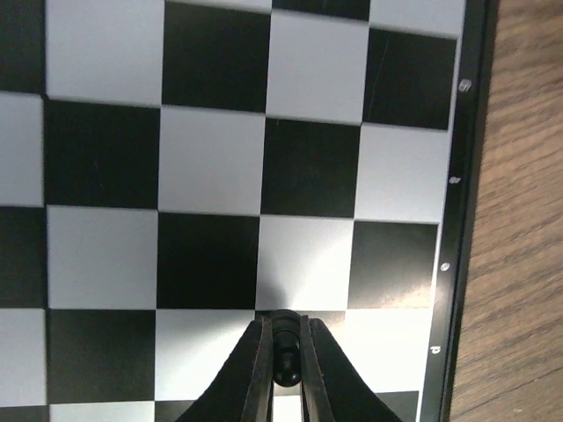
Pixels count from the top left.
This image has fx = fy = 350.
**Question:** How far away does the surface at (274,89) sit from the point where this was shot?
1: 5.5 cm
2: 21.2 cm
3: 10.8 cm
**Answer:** 3: 10.8 cm

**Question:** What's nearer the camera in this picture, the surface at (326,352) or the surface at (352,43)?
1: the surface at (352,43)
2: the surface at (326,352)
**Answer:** 2: the surface at (326,352)

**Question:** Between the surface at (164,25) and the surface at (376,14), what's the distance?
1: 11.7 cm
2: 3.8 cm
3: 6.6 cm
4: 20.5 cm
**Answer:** 3: 6.6 cm

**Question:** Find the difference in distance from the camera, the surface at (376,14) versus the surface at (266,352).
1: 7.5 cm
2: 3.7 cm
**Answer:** 2: 3.7 cm

